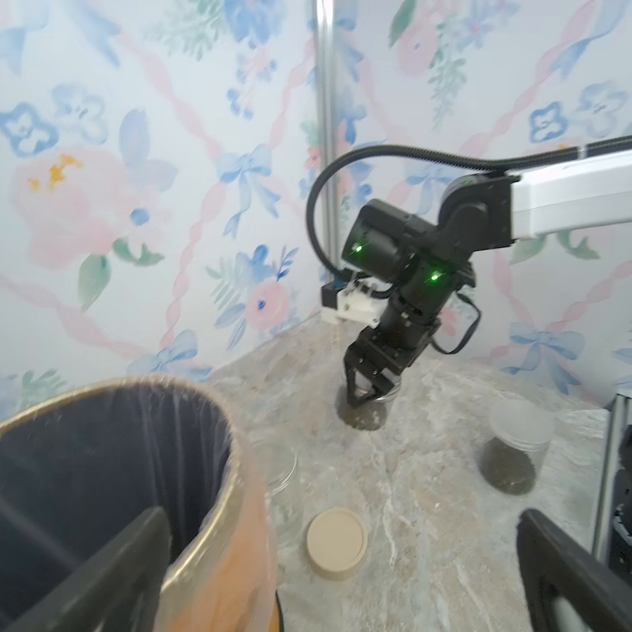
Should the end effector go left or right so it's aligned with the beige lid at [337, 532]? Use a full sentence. In the photo, the beige lid at [337, 532] is found to the left of the gripper.
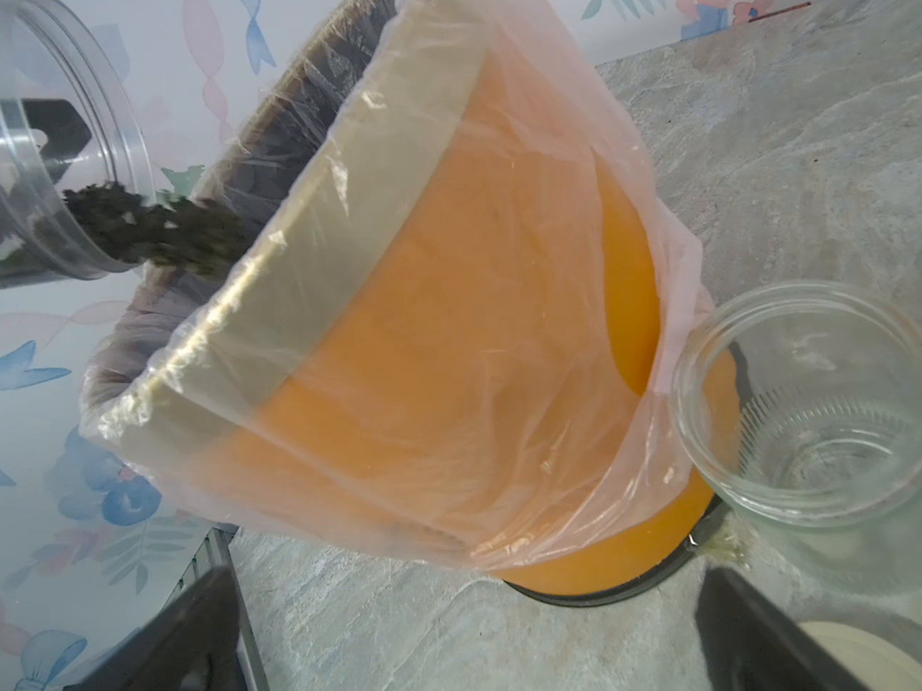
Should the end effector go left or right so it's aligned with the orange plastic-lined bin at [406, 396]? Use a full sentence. In the photo, the orange plastic-lined bin at [406, 396] is found to the left of the gripper.
